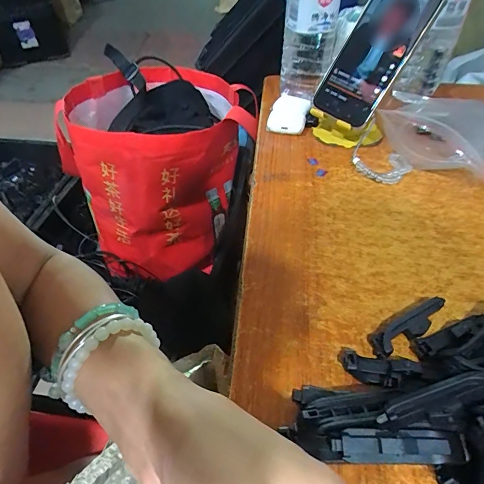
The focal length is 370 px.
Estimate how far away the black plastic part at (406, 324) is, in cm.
28.2
